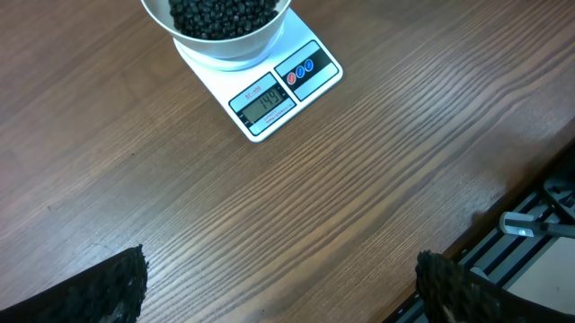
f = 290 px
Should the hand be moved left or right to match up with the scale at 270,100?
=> Easy: left.
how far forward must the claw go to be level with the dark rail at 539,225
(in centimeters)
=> 20.5 centimeters from the fingertips.
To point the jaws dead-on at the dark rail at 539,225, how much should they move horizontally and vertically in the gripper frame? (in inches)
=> Go 11.8 inches to the right and 5.8 inches down.
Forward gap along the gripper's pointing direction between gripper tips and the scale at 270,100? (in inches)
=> Approx. 11.5 inches.
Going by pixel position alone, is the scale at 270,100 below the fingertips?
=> No.
